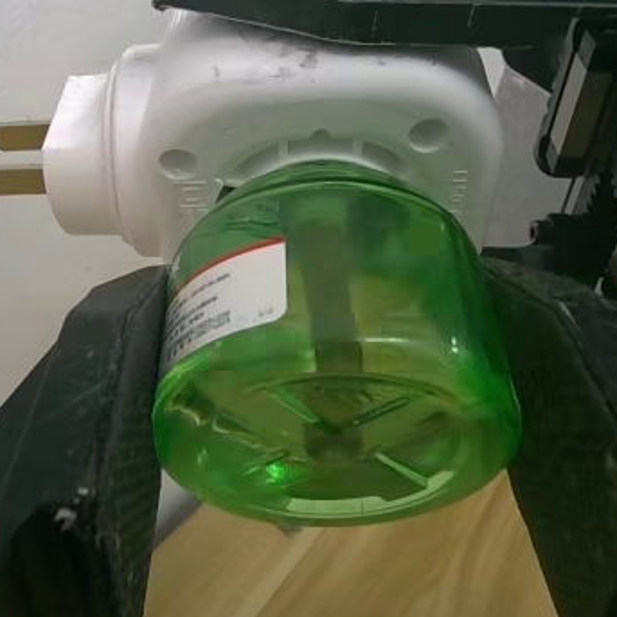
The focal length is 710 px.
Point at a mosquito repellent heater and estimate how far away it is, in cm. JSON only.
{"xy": [303, 126], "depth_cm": 9.0}
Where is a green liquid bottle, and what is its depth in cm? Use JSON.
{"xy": [326, 333], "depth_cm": 6.9}
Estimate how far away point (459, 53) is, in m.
0.092
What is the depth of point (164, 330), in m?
0.083
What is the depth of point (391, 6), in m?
0.084
